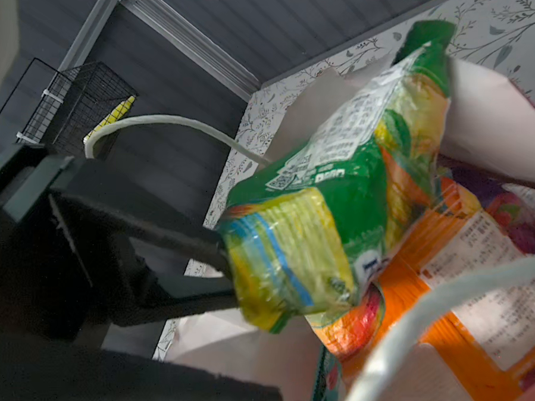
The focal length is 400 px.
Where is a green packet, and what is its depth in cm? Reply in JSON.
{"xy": [316, 219], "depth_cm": 12.2}
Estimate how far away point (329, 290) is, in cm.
12.4
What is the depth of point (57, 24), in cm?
75.9
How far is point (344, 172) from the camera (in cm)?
12.4
